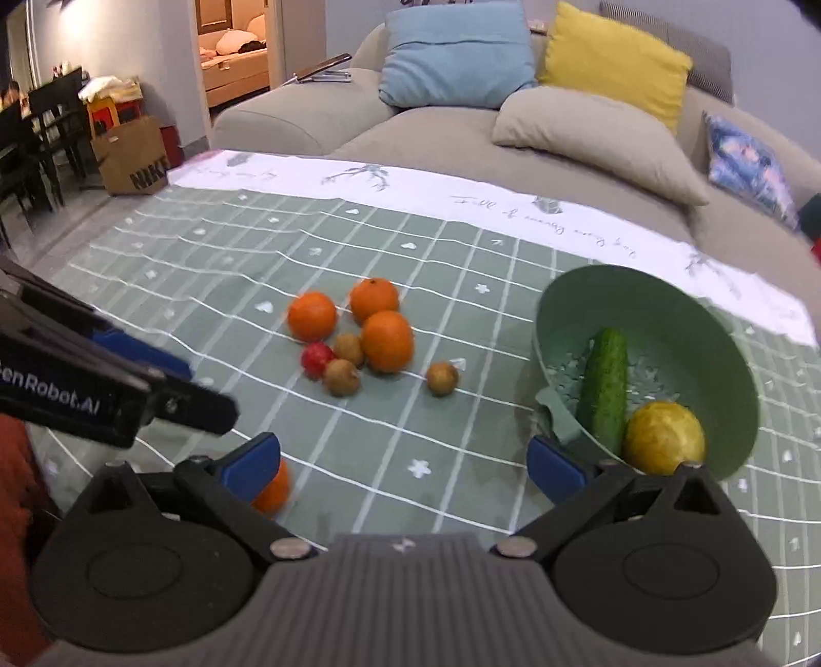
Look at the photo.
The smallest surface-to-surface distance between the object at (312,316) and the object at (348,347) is 1.9 cm.
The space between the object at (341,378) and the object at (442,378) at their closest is 5.0 cm.
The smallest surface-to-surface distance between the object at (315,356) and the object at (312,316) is 1.8 cm.
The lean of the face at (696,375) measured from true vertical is 15 deg.
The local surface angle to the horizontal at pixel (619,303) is 73 deg.
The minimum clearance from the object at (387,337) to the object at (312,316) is 3.7 cm.
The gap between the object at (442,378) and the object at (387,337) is 1.5 cm.
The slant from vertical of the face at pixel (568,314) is 17 deg.
